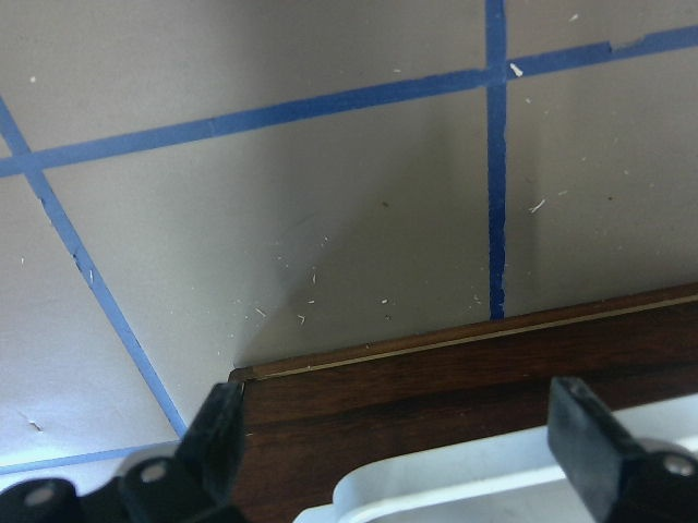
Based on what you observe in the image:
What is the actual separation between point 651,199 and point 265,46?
0.737ft

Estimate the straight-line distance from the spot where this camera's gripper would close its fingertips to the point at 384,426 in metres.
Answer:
0.135

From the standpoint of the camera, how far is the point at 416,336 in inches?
13.15

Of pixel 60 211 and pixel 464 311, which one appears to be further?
pixel 464 311

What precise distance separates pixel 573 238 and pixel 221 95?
21.0 centimetres

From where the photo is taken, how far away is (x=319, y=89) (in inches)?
9.60

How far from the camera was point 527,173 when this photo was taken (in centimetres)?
27.5

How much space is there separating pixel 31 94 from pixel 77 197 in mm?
55

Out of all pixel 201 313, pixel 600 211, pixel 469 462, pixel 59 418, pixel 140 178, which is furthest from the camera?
pixel 59 418

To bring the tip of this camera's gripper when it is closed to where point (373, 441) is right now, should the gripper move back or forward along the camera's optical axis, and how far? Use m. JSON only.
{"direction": "forward", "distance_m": 0.117}

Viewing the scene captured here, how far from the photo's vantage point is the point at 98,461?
1.298ft

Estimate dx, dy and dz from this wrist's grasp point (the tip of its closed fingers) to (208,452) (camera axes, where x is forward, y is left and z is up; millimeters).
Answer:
(-46, 45, -4)

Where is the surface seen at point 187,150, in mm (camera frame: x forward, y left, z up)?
(258, 86, 55)

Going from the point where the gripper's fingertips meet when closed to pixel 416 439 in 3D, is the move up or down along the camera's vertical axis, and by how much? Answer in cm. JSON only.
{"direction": "down", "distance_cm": 5.7}

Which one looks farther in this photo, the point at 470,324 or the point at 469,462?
the point at 470,324

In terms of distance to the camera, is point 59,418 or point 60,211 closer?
point 60,211

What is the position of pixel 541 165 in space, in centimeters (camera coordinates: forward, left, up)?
(27.2, -9.8, 5.1)

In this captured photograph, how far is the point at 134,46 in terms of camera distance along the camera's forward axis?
0.229m

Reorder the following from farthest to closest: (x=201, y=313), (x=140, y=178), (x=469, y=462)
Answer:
(x=201, y=313)
(x=140, y=178)
(x=469, y=462)

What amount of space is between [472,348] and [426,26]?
18.6 centimetres

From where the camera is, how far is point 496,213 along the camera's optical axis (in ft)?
0.944

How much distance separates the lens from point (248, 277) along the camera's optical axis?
0.304 m

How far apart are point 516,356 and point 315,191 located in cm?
15.4

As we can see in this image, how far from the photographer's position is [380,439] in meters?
0.277

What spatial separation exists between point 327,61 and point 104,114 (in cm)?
11.1

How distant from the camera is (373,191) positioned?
0.276m

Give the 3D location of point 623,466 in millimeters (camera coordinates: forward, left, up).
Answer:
(99, -52, -40)
